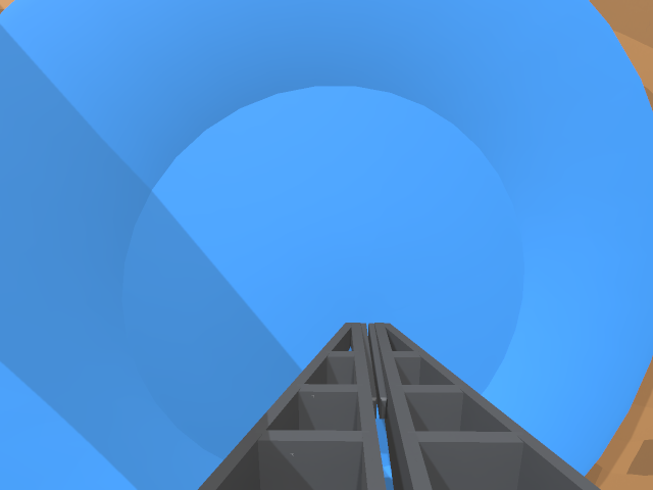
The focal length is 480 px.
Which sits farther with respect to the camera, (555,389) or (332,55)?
(555,389)

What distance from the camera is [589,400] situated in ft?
0.53

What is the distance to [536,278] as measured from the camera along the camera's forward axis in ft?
0.51

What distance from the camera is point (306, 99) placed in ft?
0.43

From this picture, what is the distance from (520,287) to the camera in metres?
0.16

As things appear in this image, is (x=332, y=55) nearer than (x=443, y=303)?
Yes

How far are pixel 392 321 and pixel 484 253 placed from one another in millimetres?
36

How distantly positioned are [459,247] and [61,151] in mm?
114

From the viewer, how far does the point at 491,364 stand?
0.16m

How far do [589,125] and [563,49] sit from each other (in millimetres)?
24

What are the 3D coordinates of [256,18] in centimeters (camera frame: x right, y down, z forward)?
(-1.7, -5.6, 11.9)

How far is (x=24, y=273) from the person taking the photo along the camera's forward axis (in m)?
0.12

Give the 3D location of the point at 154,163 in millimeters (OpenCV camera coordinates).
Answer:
(-45, -21, 126)

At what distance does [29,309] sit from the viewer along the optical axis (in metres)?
0.12

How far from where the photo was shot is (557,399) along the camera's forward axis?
16.1cm
